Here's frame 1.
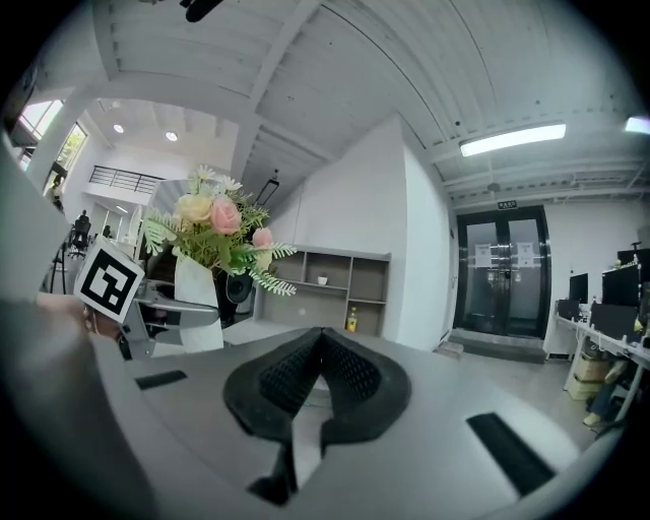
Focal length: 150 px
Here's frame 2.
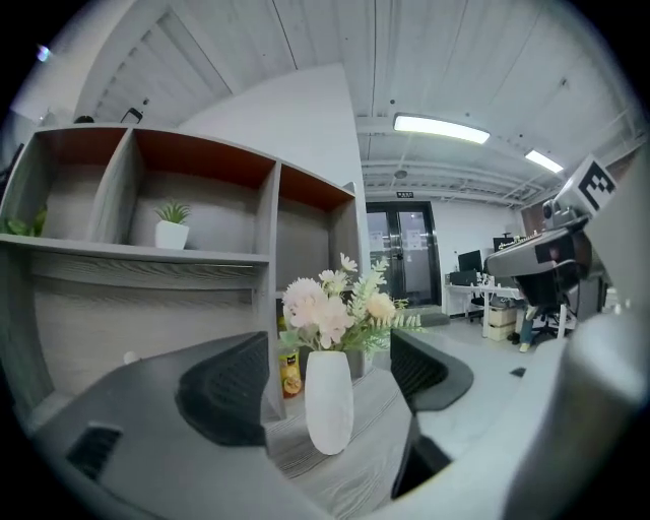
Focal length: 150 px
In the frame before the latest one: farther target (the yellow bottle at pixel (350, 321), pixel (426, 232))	Pixel (426, 232)
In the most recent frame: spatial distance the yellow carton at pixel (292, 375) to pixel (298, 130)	101.1 cm
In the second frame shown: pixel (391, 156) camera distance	204.7 cm
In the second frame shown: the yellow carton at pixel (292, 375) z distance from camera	31.9 cm
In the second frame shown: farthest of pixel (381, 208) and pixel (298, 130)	Pixel (381, 208)
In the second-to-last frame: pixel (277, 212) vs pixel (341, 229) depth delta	191.8 cm
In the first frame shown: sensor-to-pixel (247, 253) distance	21.0 cm
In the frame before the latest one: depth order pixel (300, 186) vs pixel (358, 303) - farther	Pixel (300, 186)
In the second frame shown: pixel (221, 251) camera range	31.8 cm
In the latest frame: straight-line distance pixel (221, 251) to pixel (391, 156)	266.9 cm
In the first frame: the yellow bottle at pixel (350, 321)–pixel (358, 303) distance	14.0 cm
